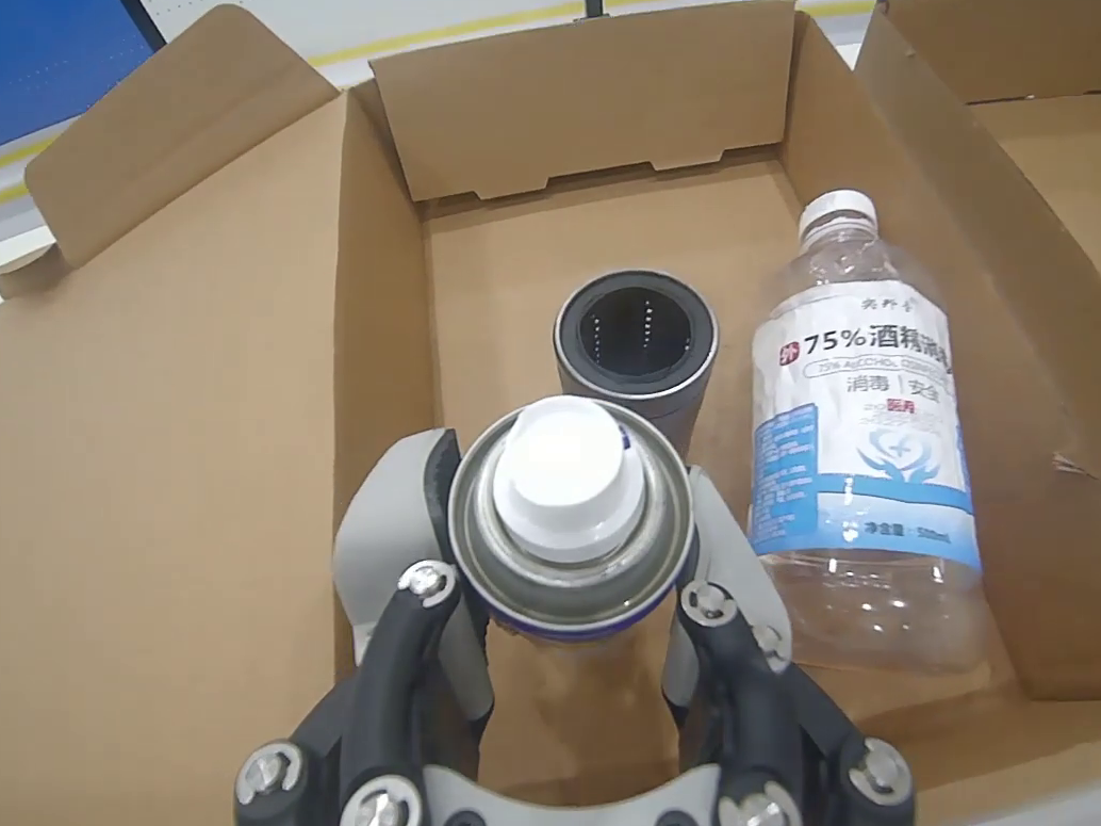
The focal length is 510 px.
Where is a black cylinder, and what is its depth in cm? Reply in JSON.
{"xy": [634, 349], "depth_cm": 17.1}
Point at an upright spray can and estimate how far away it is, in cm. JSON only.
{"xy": [560, 472], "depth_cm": 8.7}
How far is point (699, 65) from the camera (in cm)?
23.7
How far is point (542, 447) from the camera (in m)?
0.09
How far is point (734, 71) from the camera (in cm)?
24.0
